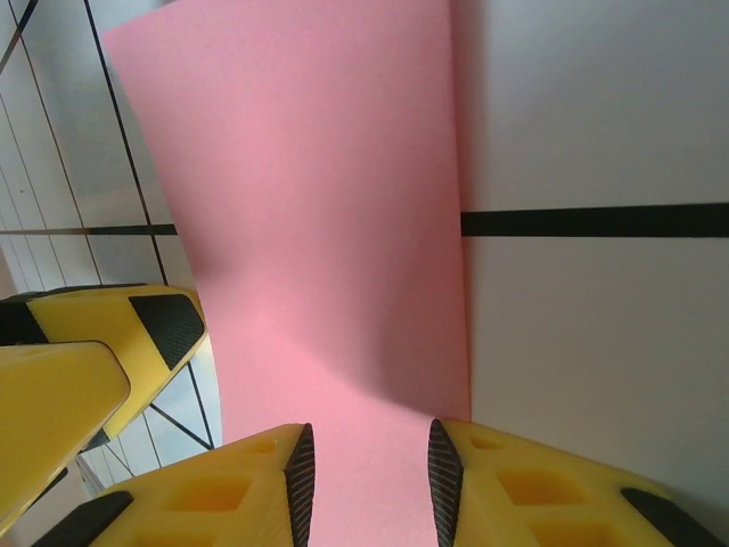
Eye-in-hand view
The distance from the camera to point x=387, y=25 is seven centimetres.
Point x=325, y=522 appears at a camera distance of fourteen centimetres.
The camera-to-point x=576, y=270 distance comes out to six centimetres.
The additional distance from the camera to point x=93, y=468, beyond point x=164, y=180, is thirty-nine centimetres.
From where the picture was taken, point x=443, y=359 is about nine centimetres away.
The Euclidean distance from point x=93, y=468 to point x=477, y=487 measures sixty-one centimetres.
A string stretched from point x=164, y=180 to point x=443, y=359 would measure eleven centimetres.
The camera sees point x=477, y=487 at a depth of seven centimetres.
